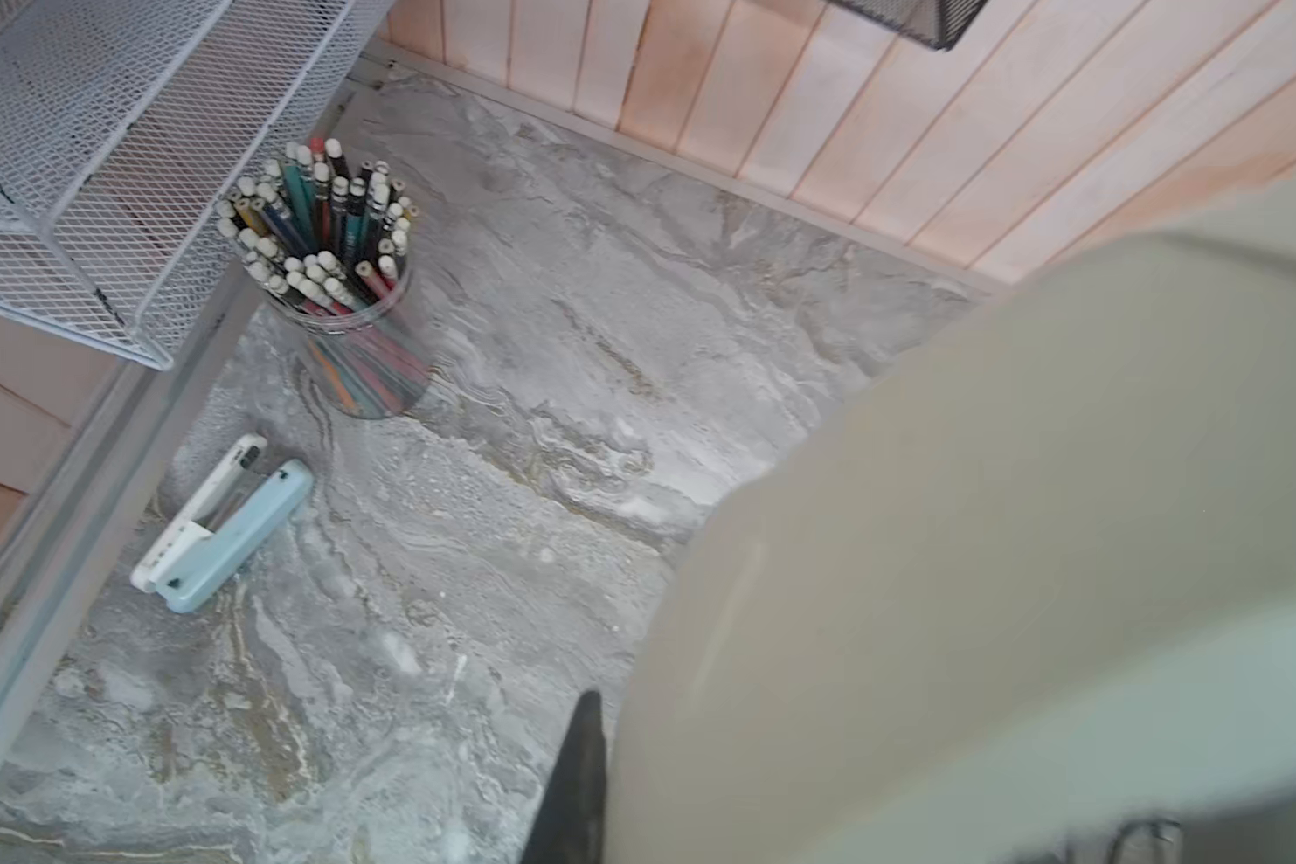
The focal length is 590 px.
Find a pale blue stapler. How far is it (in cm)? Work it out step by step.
Pixel: (237, 508)
Opposite edges: (189, 499), (250, 552)
Span in pixels = √((250 − 189)² + (552 − 499)²) = 81 px
Physical span ≈ 4.9 cm
Depth = focal length × physical span ÷ span in pixels = 590 × 4.9 ÷ 81 = 35.7 cm
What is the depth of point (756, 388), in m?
0.531
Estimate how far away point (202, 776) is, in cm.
34.9
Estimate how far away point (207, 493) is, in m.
0.377
